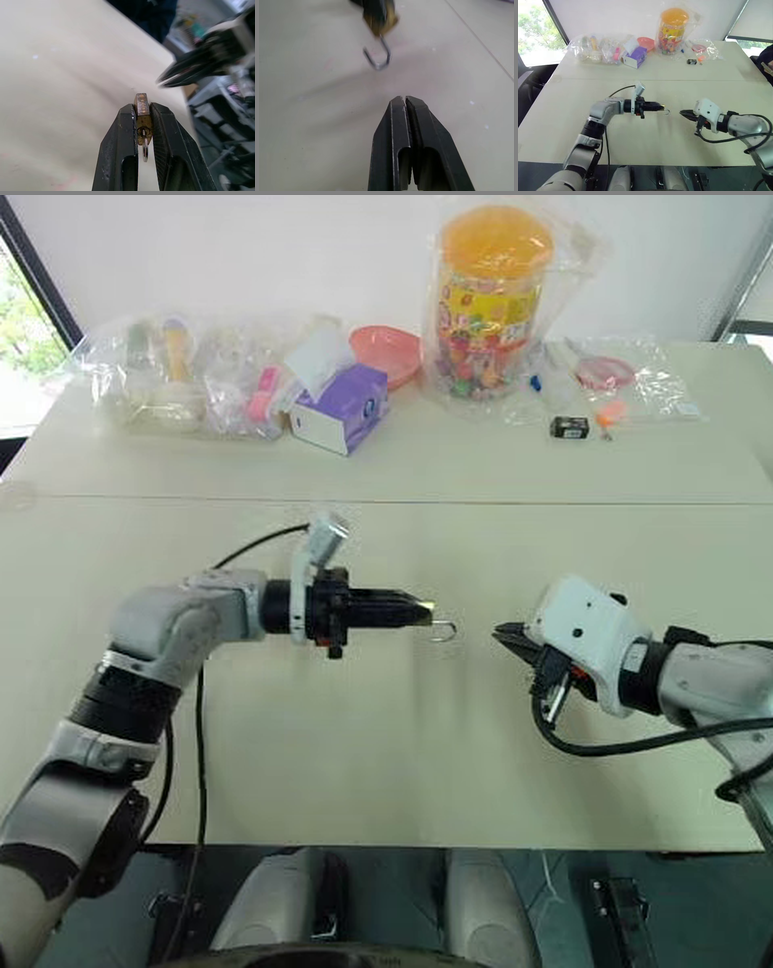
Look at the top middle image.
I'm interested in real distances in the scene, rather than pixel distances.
Pixel (391, 103) and pixel (402, 133) are 0.8 inches apart.
In camera coordinates, pixel (402, 133) has a depth of 2.5 inches.
From the viewpoint of this photo, pixel (386, 8) is 4.6 inches away.
Seen from the camera, pixel (413, 143) lies at a depth of 2.5 inches.
The range from the camera to pixel (344, 116) is 5.7 inches.
The distance from the camera to pixel (391, 103) is 3.1 inches.
Of the two, pixel (382, 11) and pixel (407, 132), the one nearest the camera is pixel (407, 132).
